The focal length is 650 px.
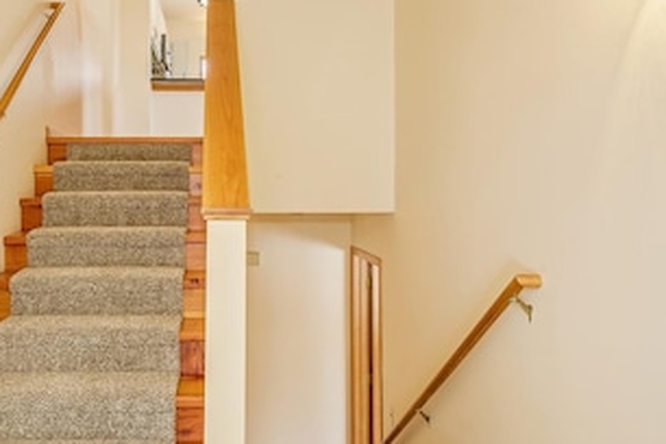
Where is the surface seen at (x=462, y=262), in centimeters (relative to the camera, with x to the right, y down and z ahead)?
(53, 17, 293)

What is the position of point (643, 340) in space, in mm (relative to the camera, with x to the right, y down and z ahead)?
(750, 290, 1774)

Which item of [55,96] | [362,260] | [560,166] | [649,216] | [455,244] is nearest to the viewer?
[649,216]

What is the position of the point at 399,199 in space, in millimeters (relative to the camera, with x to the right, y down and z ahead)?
(348, -133, 3766)

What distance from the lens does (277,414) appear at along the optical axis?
518 centimetres

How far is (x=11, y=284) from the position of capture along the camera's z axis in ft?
8.59

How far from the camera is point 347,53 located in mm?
3699

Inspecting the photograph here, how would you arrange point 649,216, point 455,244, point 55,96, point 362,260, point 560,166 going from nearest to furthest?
1. point 649,216
2. point 560,166
3. point 455,244
4. point 55,96
5. point 362,260

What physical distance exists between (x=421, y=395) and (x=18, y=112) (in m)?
2.51

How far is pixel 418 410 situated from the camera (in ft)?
10.9

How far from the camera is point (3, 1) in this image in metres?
2.91

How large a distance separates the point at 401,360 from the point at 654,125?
241cm

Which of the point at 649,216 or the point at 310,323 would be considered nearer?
the point at 649,216

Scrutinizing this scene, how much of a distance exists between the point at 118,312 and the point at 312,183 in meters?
1.48

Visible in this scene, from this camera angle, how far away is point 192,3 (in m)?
11.1

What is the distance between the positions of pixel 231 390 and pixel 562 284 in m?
1.06

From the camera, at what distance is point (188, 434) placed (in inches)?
88.6

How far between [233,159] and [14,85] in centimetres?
160

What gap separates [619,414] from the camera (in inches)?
73.8

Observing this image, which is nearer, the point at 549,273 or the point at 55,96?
the point at 549,273

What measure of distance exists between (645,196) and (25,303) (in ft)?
7.49

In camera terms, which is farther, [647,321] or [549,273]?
[549,273]

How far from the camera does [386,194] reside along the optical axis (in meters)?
3.84
